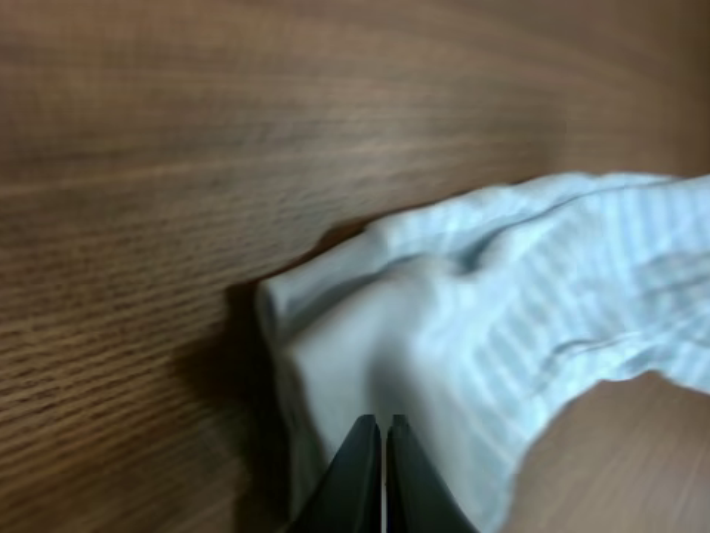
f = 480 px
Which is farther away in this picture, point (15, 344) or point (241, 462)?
Looks like point (241, 462).
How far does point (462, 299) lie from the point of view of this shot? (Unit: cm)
I'd say 14 cm.
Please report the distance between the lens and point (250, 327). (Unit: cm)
Depth: 11 cm.
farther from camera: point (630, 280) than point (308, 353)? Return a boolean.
true
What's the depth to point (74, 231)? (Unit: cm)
About 8 cm from the camera.
